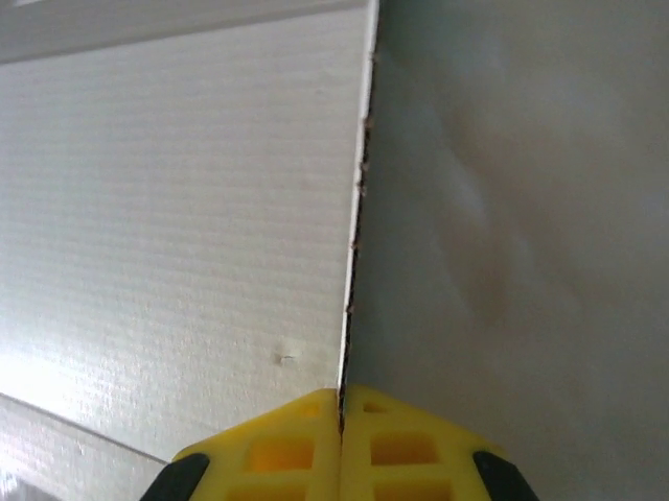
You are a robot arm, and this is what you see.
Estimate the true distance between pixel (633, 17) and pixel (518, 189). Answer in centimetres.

Roughly 4.2cm

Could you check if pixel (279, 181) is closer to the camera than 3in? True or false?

False

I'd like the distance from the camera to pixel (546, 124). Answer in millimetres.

Roughly 92mm

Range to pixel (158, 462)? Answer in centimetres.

Roughly 12.7cm

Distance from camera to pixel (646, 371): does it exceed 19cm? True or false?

False

